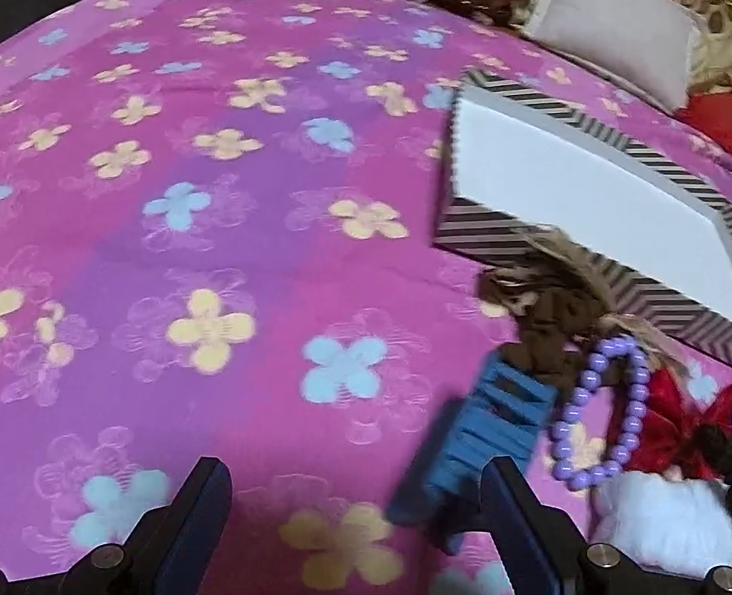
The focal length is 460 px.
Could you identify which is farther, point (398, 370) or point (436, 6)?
point (436, 6)

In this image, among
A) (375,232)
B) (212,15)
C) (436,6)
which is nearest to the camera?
(375,232)

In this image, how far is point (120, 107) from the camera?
11.85 inches

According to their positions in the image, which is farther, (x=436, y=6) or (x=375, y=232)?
(x=436, y=6)

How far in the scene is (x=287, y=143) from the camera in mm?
300

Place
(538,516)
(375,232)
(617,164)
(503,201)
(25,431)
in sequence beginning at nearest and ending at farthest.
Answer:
(538,516) → (25,431) → (375,232) → (503,201) → (617,164)

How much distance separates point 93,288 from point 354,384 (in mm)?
135

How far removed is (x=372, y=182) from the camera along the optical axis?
0.950ft

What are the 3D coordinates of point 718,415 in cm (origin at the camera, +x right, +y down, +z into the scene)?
(20.0, 6.0, 19.7)

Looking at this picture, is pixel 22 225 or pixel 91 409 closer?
pixel 91 409

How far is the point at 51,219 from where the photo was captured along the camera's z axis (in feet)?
0.72

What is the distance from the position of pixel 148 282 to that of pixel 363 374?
0.11 m

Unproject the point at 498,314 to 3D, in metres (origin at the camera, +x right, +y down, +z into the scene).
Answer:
(0.071, 0.008, 0.241)

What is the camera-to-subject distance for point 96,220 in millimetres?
225

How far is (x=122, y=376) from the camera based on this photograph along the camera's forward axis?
17.4cm

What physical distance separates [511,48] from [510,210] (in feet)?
1.48

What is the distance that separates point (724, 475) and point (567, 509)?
7.9 cm

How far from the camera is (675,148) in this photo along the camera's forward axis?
20.10 inches

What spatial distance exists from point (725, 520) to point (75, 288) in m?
0.33

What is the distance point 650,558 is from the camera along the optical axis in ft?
0.45

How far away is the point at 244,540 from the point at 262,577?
0.60 inches

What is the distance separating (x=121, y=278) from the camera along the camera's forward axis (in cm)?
20.5

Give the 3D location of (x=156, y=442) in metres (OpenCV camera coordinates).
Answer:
(-0.082, 0.055, 0.160)
